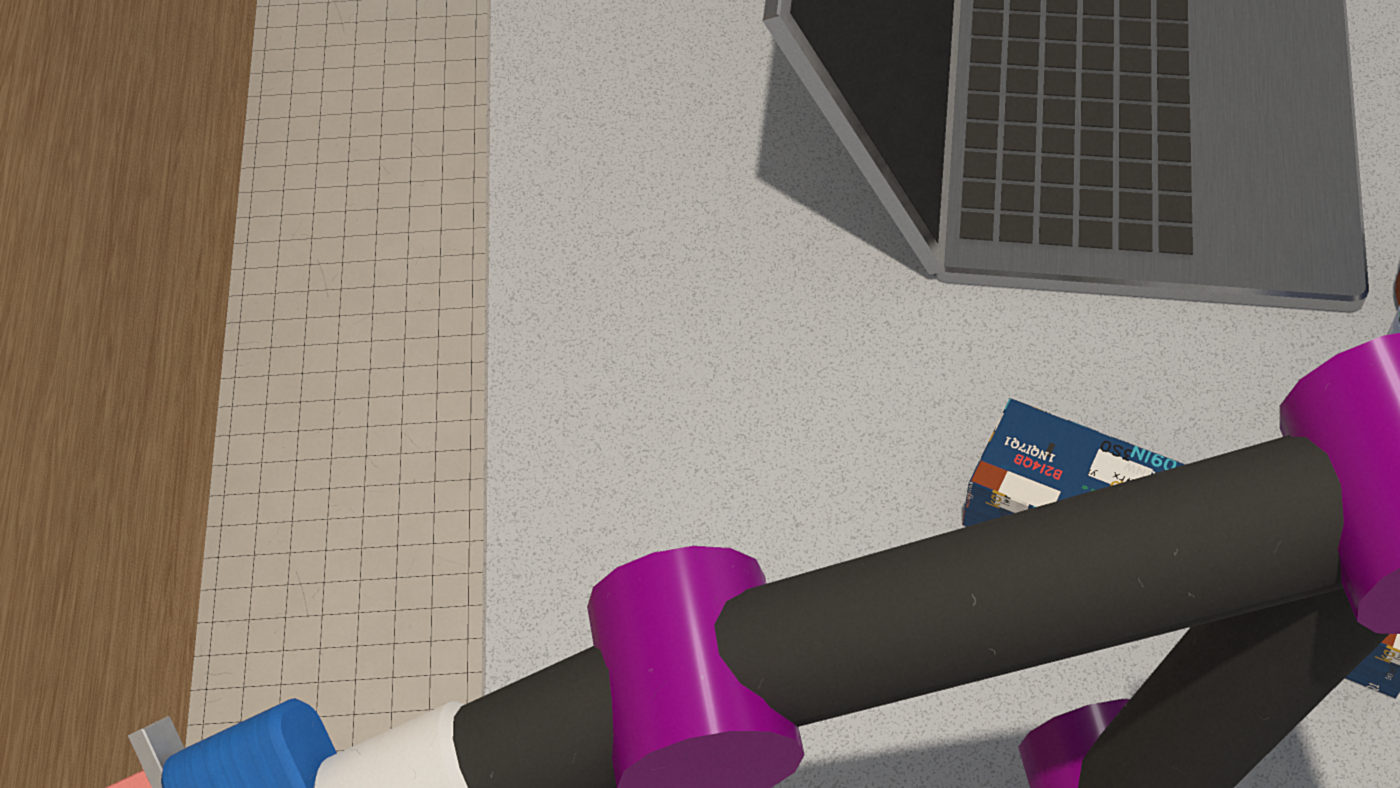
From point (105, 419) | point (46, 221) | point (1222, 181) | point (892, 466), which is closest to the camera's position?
point (892, 466)

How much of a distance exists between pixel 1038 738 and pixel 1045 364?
0.930 feet

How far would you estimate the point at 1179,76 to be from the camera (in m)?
1.002

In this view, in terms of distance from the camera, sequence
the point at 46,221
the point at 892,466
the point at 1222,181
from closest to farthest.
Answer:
1. the point at 892,466
2. the point at 1222,181
3. the point at 46,221

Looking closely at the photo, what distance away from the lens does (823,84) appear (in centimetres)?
84.1

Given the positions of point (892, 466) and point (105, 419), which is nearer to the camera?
point (892, 466)

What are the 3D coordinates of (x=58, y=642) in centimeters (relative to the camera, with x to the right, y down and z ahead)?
(-41.8, 16.2, 128.3)

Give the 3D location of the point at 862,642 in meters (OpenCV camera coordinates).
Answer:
(0.045, 0.068, 0.540)

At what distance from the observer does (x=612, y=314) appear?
949mm

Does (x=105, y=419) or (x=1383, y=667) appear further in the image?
(x=105, y=419)

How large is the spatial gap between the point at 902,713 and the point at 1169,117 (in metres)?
0.348

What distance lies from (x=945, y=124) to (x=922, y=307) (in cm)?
9.9

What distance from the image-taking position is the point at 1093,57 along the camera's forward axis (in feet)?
3.312

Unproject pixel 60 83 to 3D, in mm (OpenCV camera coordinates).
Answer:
(-442, -215, 1361)

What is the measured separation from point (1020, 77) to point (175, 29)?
3.027 feet

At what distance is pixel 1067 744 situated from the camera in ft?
2.192

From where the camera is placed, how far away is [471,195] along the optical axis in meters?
1.861

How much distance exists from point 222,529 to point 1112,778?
46.05 inches

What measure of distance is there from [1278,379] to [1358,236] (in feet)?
0.287

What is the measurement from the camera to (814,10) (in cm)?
84.4

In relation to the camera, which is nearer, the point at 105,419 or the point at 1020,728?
the point at 1020,728

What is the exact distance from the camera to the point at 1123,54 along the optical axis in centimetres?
101.0

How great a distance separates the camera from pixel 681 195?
0.987 metres
